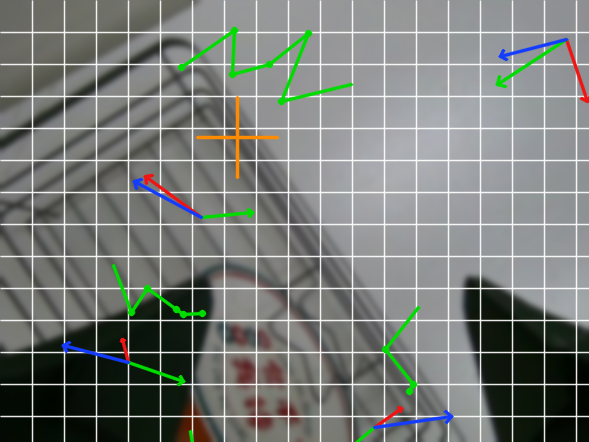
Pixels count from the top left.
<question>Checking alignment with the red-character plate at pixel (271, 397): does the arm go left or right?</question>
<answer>left</answer>
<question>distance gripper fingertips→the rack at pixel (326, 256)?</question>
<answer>~0.283m</answer>
